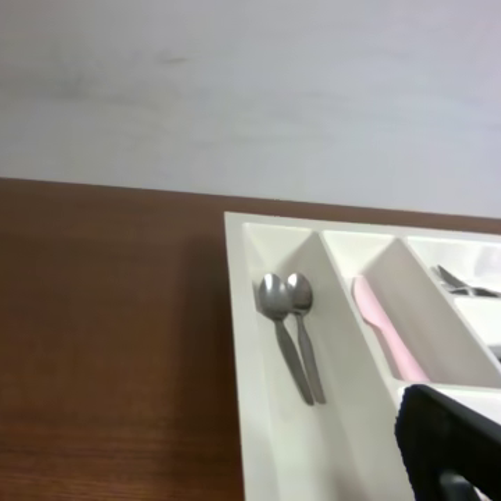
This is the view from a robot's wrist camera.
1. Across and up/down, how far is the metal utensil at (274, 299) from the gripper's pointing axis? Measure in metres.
0.075 m to the right, 0.140 m down
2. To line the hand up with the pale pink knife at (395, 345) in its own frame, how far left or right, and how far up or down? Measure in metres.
0.171 m to the right, 0.161 m down
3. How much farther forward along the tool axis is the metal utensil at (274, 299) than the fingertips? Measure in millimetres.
267 mm
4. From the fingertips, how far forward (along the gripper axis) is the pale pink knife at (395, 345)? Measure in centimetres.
23.0 cm
